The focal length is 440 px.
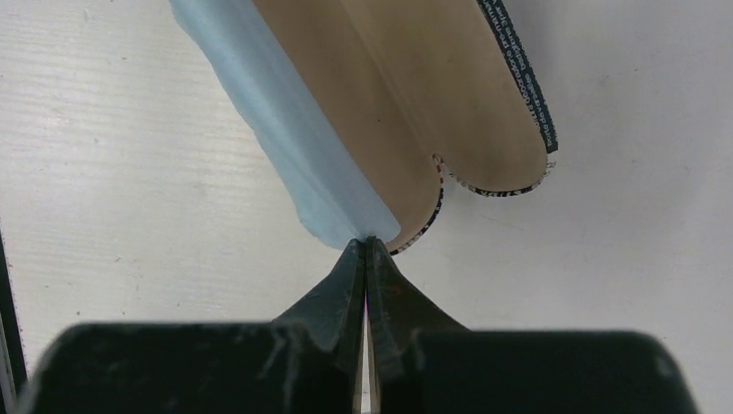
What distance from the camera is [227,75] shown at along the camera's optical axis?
12.8 cm

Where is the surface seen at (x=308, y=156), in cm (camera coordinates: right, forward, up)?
(-1.8, 13.3, 1.5)

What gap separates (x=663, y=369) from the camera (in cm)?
3.0

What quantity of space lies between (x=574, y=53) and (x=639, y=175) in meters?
0.066

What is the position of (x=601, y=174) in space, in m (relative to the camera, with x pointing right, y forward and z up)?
(0.111, 0.201, 0.015)

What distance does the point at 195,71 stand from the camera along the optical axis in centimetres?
20.2

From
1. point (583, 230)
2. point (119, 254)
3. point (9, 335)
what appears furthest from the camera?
point (9, 335)

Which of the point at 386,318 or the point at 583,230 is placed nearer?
the point at 386,318

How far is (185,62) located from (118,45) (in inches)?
1.31

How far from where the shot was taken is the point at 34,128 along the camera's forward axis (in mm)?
220

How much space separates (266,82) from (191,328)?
0.106 meters

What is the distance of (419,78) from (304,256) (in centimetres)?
11.0

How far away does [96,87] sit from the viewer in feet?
0.687

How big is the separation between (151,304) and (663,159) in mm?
281

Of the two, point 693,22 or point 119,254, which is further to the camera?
point 119,254

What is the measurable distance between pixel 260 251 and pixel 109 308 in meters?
0.106

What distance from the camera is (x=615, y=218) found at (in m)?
0.208

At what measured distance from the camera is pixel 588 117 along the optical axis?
193mm

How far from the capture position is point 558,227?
0.696 feet

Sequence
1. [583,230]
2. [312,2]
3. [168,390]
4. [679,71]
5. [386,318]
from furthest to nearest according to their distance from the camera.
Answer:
[583,230] → [679,71] → [312,2] → [386,318] → [168,390]

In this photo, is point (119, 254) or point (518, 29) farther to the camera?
point (119, 254)

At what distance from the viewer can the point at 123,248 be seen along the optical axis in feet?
0.789

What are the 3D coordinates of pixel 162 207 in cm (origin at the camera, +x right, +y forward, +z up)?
(-10.9, 22.9, -0.1)
